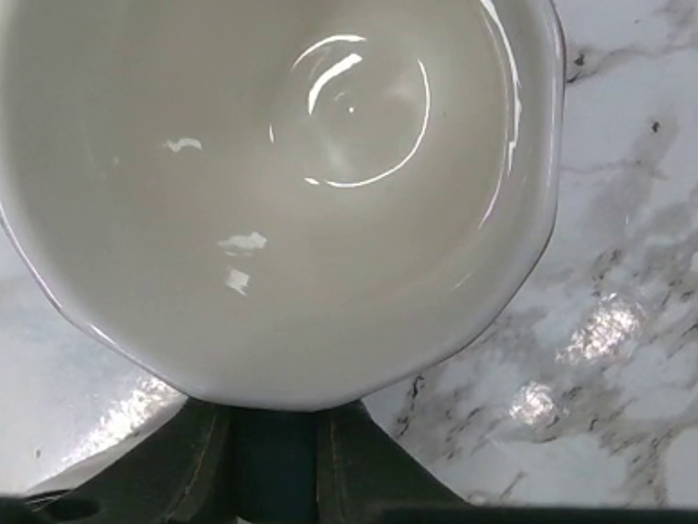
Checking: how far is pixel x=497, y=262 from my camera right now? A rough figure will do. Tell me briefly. The distance between the lens and pixel x=497, y=262 is 10 centimetres.
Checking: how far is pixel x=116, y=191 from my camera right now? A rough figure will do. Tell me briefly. The distance between the lens and pixel x=116, y=191 is 11 centimetres.
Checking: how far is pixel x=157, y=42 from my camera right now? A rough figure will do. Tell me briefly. The distance between the lens and pixel x=157, y=42 is 11 centimetres.
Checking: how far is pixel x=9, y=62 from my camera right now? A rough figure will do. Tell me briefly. The distance between the lens and pixel x=9, y=62 is 10 centimetres.
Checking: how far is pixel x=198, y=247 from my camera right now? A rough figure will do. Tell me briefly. The distance between the lens and pixel x=198, y=247 is 11 centimetres.
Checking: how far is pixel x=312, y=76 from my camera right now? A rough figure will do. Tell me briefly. The distance between the lens and pixel x=312, y=76 is 12 centimetres.
